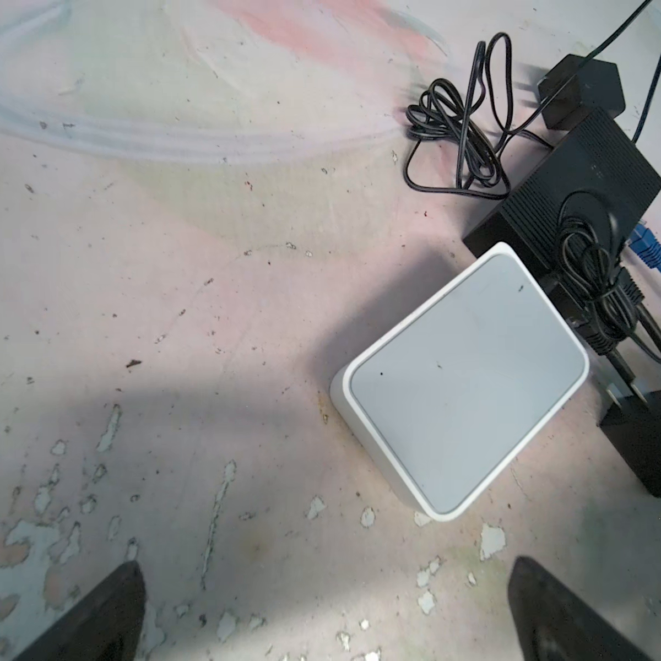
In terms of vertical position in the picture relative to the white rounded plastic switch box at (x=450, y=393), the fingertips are further down.
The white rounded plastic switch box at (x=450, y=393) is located 9 cm from the end effector's fingertips.
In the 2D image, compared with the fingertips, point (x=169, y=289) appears higher.
